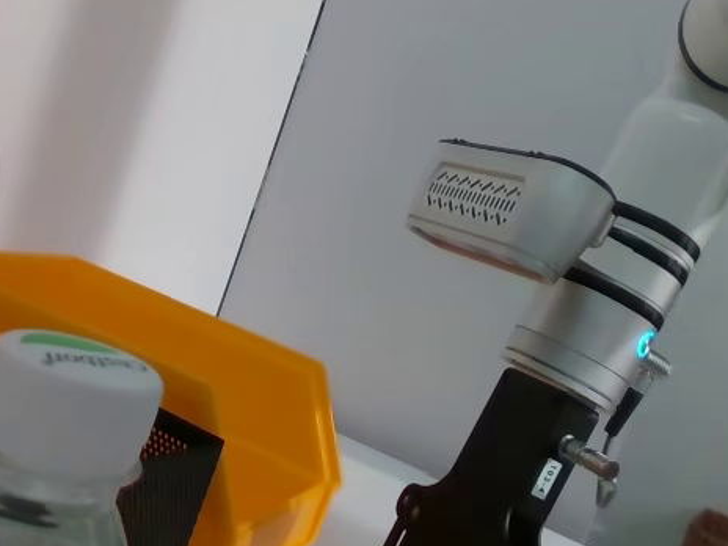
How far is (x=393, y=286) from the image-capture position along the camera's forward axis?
89.4cm

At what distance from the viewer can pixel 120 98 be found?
67.5 cm

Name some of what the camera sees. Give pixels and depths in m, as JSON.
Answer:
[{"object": "plastic bottle", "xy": [107, 394], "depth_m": 0.166}, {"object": "bottle cap", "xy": [76, 380], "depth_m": 0.164}]

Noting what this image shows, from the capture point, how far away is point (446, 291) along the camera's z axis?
88.2 centimetres

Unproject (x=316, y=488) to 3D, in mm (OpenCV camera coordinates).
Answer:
(-26, 117, 514)

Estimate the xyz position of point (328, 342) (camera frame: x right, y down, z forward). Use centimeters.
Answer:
(-3.4, 6.7, 91.0)

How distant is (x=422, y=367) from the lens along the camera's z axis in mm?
886

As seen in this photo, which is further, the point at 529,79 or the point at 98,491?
the point at 529,79

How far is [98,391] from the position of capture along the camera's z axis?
0.543ft

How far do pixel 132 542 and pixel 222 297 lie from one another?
59.4 cm

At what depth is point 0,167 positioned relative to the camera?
0.589 meters

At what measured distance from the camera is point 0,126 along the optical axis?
57.7 cm

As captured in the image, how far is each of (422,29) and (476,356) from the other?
1.007 feet

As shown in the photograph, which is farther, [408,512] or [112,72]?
[112,72]

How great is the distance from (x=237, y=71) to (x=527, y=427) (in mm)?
498

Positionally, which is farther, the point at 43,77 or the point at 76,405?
the point at 43,77

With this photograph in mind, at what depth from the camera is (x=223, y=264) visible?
91.1 centimetres

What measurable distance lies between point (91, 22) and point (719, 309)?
2.343 meters
